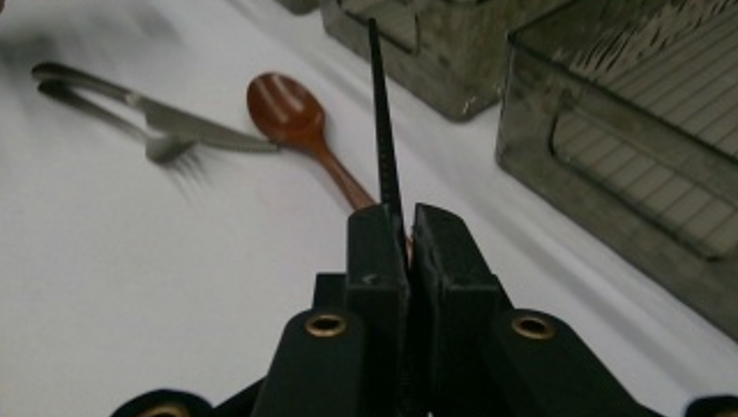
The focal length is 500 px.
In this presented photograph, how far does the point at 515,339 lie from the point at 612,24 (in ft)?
0.838

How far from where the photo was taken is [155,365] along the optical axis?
218 mm

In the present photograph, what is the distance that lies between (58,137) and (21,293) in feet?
0.411

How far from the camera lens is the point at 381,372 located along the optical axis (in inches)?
2.95

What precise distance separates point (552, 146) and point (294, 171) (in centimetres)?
13.8

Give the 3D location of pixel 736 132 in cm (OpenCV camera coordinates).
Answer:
(19.7, -4.1, 27.4)

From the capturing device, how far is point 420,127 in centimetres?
30.0

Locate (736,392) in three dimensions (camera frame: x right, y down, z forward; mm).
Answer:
(137, 69, 191)

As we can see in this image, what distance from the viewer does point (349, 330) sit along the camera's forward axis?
67 millimetres

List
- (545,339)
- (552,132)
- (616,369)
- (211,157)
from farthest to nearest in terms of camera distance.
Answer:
1. (211,157)
2. (552,132)
3. (616,369)
4. (545,339)

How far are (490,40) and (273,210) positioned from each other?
14.6 cm

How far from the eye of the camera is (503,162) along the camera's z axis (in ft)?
0.879

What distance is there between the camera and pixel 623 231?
22.3 centimetres

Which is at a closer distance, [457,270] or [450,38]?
[457,270]

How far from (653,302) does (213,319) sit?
0.194 metres

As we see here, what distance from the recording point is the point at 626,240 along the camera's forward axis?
0.224 m

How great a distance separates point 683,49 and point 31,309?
1.336ft

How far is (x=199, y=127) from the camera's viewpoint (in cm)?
31.5

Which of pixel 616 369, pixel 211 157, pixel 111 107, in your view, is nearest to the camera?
pixel 616 369

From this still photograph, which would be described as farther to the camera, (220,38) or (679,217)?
(220,38)

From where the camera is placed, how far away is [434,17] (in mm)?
258

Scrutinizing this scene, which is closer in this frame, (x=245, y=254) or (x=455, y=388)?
(x=455, y=388)

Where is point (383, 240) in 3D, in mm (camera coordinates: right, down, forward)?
(2, 6, 87)
